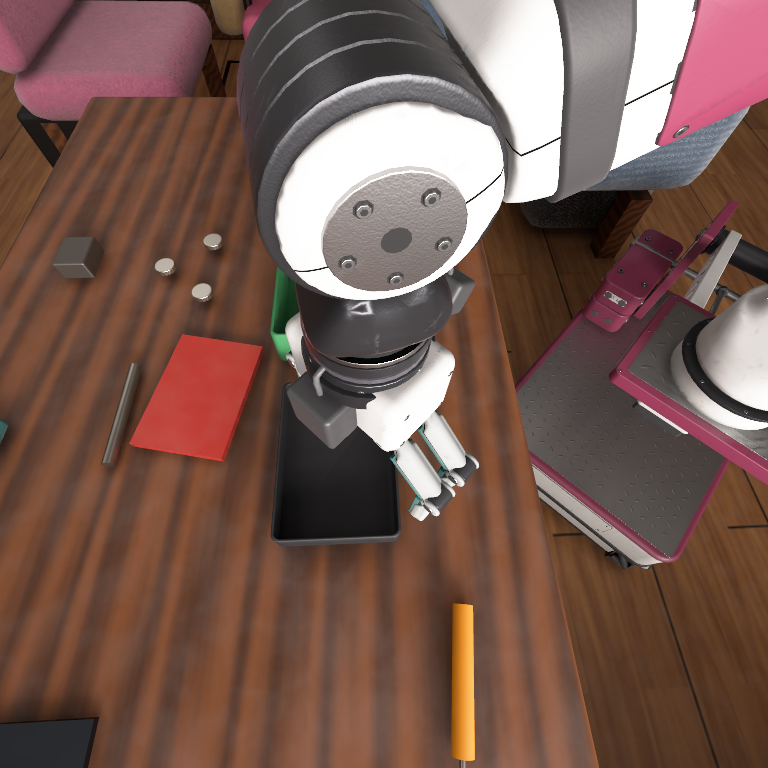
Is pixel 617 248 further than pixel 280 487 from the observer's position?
Yes

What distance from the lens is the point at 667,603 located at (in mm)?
1126

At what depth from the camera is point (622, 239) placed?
5.435 ft

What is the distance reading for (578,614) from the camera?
1.108m

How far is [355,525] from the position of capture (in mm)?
450

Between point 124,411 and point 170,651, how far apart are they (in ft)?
0.873

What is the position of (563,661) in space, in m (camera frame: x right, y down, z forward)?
(0.171, 0.264, 0.398)

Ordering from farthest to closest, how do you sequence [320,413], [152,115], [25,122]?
[25,122]
[152,115]
[320,413]

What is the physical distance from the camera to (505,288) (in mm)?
1651

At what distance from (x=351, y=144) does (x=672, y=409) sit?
65.5cm

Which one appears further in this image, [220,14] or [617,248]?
[220,14]

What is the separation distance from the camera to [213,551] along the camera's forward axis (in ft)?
1.436

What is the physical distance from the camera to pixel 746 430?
1.885ft

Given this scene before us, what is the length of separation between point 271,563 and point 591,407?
3.236 ft

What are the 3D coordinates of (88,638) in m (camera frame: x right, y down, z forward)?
(-0.281, 0.242, 0.398)

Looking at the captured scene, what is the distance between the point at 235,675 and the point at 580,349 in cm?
116.4

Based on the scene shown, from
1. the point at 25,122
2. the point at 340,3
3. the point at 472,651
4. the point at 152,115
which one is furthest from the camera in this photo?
the point at 25,122

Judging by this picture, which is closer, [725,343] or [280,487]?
[280,487]

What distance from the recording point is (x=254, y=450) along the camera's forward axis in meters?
0.492

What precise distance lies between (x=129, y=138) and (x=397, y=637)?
932 millimetres

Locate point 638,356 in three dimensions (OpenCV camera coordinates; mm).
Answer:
(383, -41, 630)

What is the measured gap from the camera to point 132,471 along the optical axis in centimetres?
47.7

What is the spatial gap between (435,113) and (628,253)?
52.99 inches
